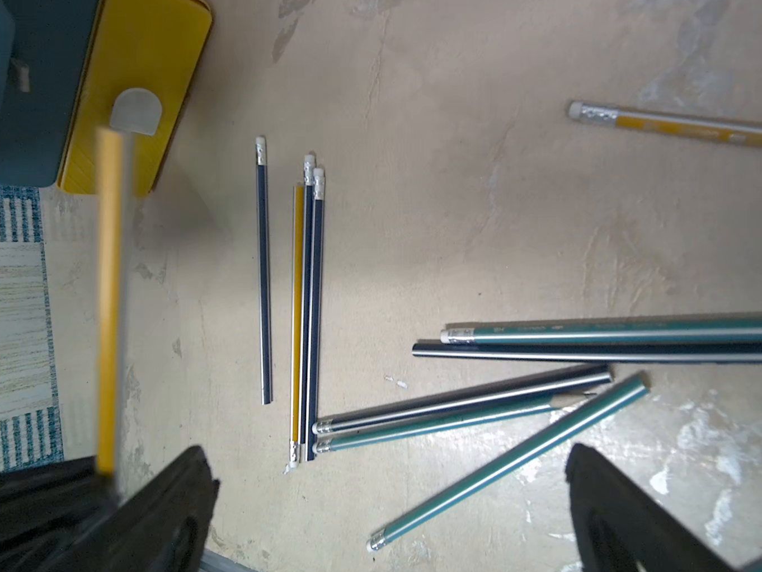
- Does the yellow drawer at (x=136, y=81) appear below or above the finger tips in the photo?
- Above
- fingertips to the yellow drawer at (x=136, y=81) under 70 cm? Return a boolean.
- True
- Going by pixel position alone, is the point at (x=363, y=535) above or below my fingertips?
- Below
